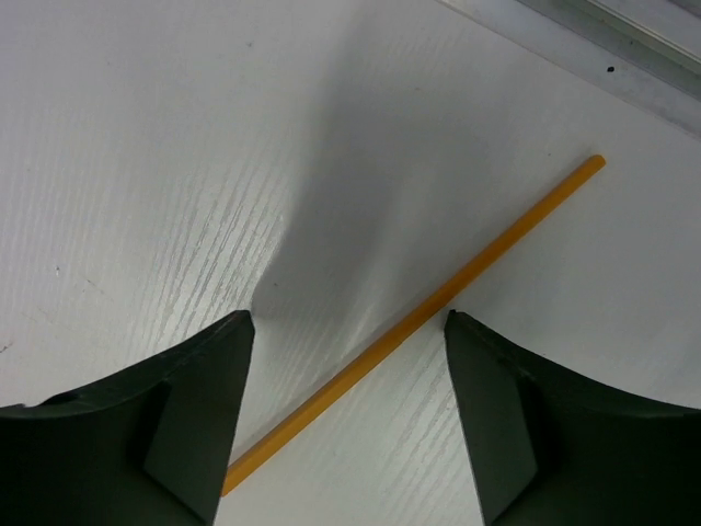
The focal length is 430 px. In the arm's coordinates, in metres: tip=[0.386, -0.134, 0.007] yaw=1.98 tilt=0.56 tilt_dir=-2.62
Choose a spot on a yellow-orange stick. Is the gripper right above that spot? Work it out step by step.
Yellow-orange stick: pixel (390, 340)
Where the gripper would land: (347, 317)
Offset right in the picture: about 0.015 m
Offset up in the picture: about -0.009 m
Picture right, in the arm's axes = (cos(yaw), sin(yaw)) = (cos(1.98), sin(1.98)) = (-0.398, 0.917)
Picture up, in the arm's axes = (-sin(yaw), cos(yaw)) = (-0.917, -0.398)
Move = offset right * picture right + offset up * picture up = 0.015 * (-0.398, 0.917) + (-0.009) * (-0.917, -0.398) = (0.002, 0.017) m
Goal = tip + move = (0.386, -0.134) + (0.002, 0.017) = (0.388, -0.117) m
Distance to move = sqrt(0.002^2 + 0.017^2) = 0.017 m
Lined up (within 0.02 m)? 0.017 < 0.02, so yes
